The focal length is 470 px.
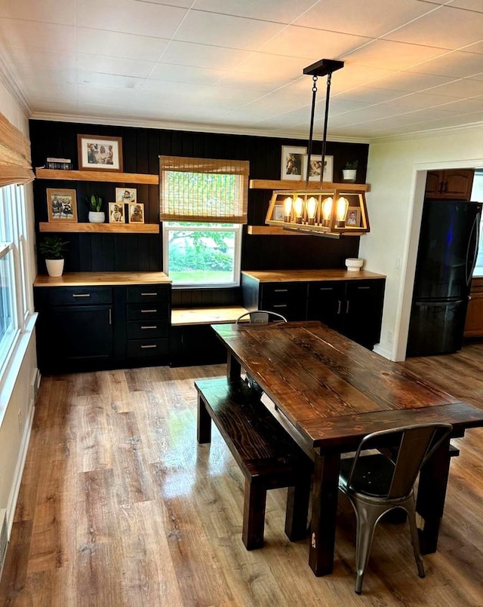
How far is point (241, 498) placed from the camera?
108 inches

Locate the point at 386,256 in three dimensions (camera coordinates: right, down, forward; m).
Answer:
(1.67, -0.54, 5.34)

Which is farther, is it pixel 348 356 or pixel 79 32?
pixel 348 356

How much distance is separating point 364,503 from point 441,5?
2.06 m

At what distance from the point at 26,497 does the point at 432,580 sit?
218 cm

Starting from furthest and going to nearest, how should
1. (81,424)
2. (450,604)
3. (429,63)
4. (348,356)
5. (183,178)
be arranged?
(183,178) > (81,424) > (348,356) > (429,63) > (450,604)

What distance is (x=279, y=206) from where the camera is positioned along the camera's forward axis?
5164mm

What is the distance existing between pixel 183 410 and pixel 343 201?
7.02 ft

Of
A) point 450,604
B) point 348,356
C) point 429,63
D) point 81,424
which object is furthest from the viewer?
point 81,424

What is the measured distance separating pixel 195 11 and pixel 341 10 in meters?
0.57

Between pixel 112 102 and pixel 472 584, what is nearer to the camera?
pixel 472 584

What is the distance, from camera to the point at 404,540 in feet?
7.99

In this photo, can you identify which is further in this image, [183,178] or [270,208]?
[183,178]

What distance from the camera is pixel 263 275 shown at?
509 cm

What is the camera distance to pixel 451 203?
5023 millimetres

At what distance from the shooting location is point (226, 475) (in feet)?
9.68

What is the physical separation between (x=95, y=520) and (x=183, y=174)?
3.53 meters

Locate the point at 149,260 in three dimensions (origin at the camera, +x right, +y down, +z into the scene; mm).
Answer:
(-997, -468, 5055)

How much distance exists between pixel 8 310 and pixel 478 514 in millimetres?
3203

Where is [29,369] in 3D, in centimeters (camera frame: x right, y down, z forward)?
(-160, 50, 351)

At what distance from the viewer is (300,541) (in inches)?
94.3

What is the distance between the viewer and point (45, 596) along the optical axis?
2.00 meters

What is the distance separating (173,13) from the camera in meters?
1.87
